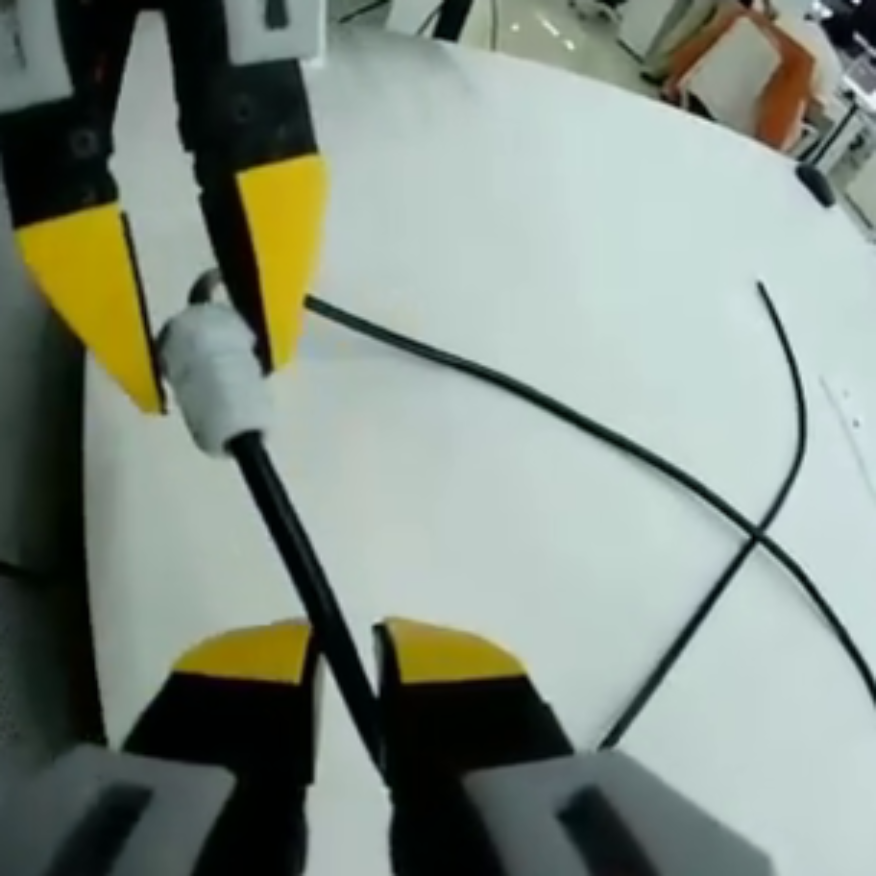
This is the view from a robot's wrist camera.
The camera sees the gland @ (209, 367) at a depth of 11.9 cm.
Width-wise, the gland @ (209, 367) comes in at 2.1 cm.
